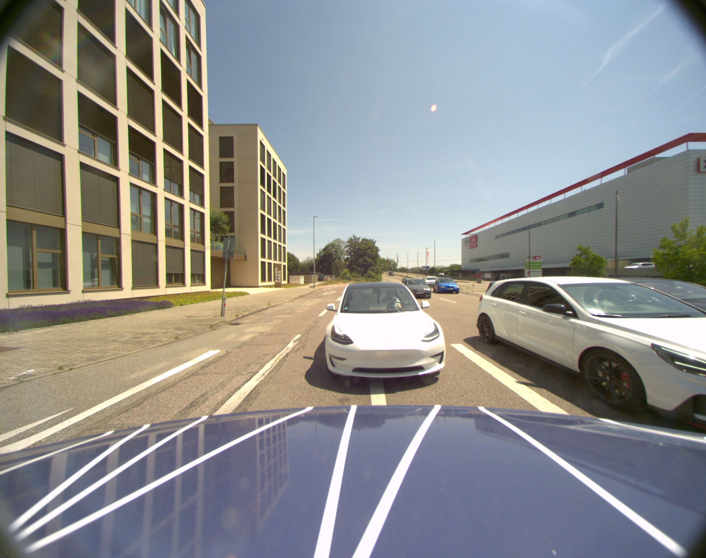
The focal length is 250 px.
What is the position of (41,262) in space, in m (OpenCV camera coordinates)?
(-14.36, -0.89, 11.37)

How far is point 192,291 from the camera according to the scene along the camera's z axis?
2084 centimetres

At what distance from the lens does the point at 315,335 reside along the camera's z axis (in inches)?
293

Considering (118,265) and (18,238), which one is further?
(118,265)

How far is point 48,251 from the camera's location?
38.2 feet

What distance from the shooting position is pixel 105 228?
13724mm

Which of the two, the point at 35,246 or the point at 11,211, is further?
the point at 35,246

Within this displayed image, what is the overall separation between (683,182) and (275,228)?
270 feet

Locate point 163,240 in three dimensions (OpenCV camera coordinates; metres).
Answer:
(-13.70, -2.98, 17.76)

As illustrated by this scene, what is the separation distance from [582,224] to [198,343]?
102 meters

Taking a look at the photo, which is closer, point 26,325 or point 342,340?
point 342,340

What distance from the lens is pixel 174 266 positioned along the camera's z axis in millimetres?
19015

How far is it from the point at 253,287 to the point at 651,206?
285ft

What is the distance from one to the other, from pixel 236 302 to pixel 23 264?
30.5ft

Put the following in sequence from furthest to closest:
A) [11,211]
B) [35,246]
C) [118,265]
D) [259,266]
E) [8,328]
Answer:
[259,266], [118,265], [35,246], [11,211], [8,328]

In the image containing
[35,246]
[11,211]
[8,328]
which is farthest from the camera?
[35,246]

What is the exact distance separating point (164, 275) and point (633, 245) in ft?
304

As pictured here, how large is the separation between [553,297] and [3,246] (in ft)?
58.8

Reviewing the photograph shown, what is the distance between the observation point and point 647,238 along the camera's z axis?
57489 millimetres

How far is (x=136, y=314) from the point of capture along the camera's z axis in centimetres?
1094

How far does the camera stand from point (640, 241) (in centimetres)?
5896

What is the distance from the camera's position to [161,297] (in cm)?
1688

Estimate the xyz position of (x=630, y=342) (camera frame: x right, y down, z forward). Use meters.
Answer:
(2.97, 0.65, 2.66)
